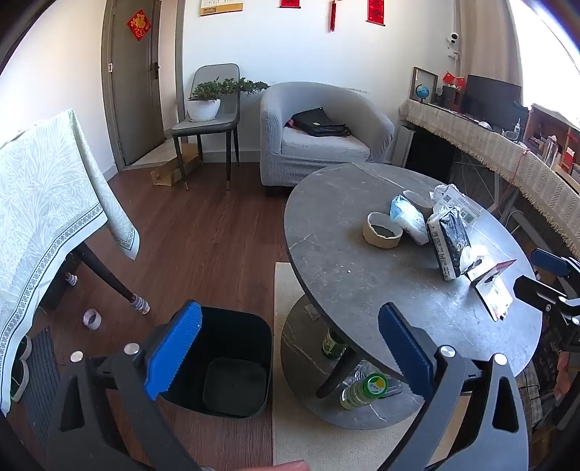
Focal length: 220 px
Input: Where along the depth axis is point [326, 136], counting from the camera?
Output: 116.5 centimetres
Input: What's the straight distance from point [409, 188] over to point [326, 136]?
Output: 91.6 centimetres
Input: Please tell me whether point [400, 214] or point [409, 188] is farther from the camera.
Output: point [409, 188]
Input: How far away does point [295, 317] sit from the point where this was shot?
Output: 59.6 centimetres
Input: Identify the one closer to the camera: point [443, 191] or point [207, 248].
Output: point [443, 191]
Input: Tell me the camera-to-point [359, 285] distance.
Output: 20.7 centimetres
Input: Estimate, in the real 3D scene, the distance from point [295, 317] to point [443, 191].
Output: 48.2 centimetres
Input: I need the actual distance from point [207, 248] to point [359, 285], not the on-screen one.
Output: 88.2 centimetres
